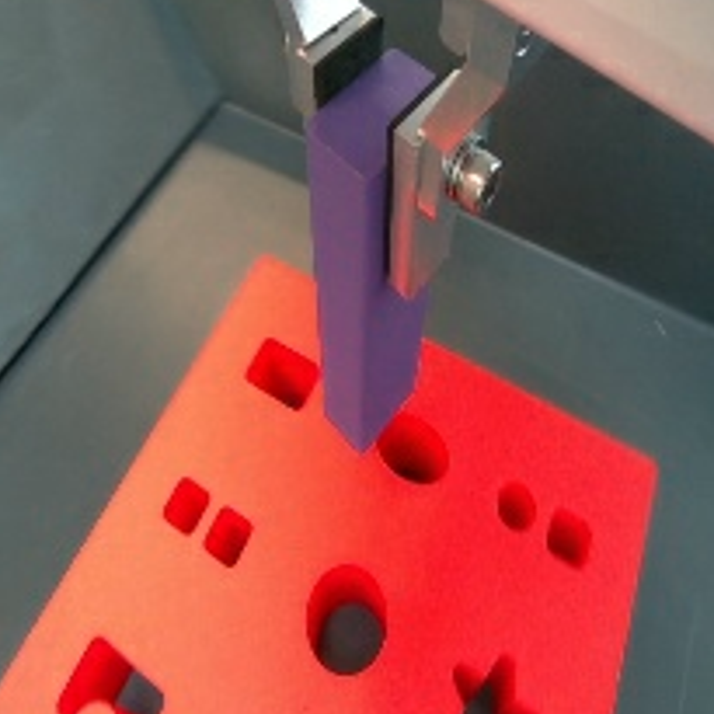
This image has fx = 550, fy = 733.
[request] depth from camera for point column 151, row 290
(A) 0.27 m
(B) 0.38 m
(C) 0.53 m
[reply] B
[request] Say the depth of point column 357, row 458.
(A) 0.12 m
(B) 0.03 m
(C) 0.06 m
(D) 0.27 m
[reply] D
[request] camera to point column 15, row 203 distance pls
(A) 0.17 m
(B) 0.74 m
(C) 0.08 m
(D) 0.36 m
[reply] D
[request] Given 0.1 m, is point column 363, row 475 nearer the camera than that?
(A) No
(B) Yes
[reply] A
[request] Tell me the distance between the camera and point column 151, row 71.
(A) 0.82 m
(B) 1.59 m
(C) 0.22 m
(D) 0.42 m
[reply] D
